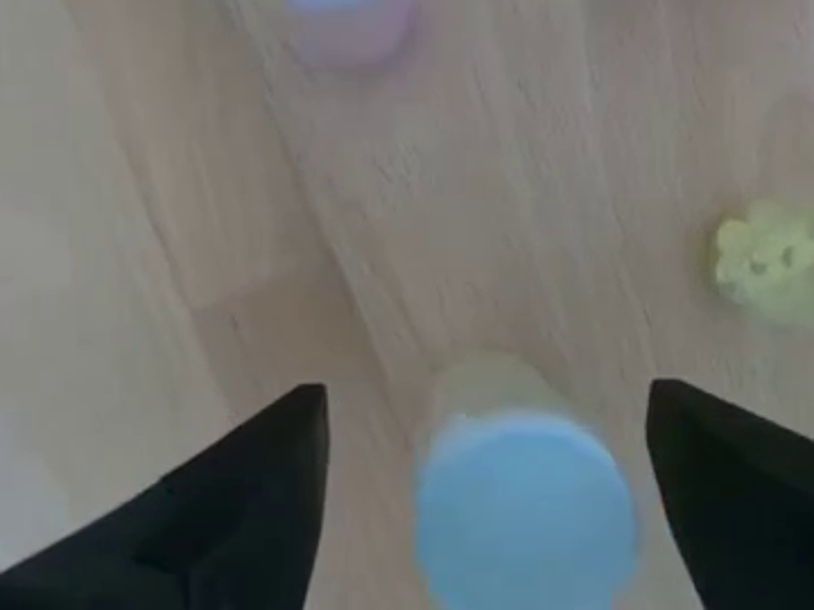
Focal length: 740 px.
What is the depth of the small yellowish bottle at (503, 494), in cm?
8.6
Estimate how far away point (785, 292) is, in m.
0.142
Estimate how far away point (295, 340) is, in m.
0.192
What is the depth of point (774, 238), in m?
0.141
